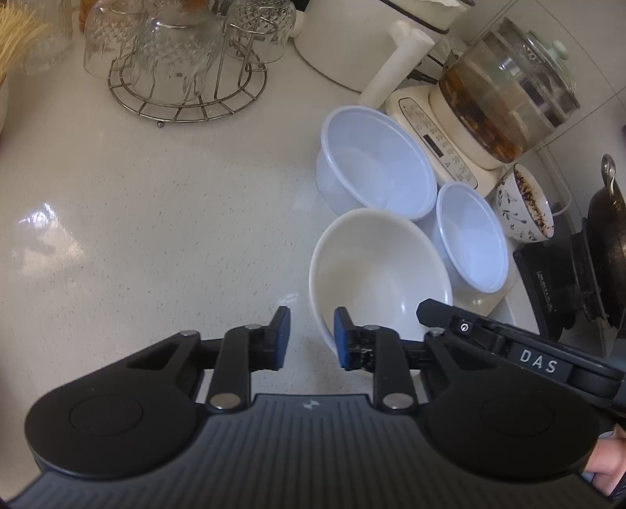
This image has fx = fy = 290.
### Tell me the distance between the spot at pixel (96,71) and the white ceramic bowl @ (376,266). (Unit: meters) Answer in JSON.
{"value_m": 0.343}

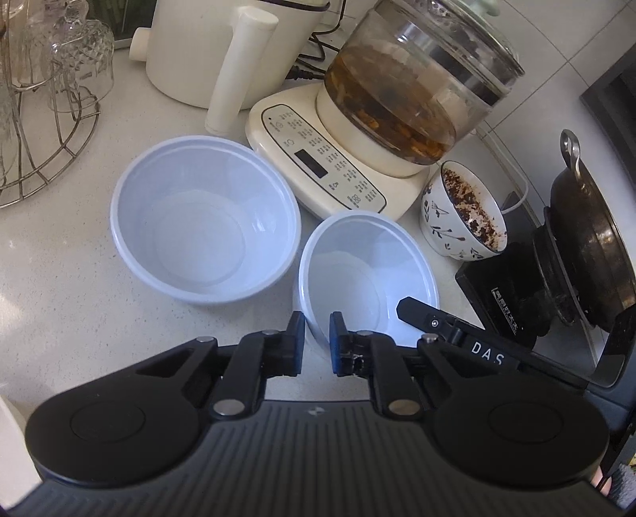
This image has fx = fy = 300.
### Tell me the distance between the spot at pixel (410,238) and the spot at pixel (491,119). (Unit: meters) Answer in JSON.
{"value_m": 0.663}

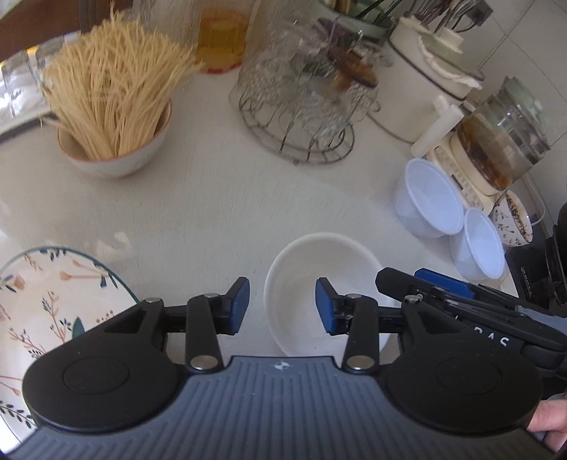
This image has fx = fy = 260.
### Tell me the distance between the white bowl @ (301,283) and the spot at pixel (220,289). (Unit: meters) Answer in JSON.
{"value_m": 0.074}

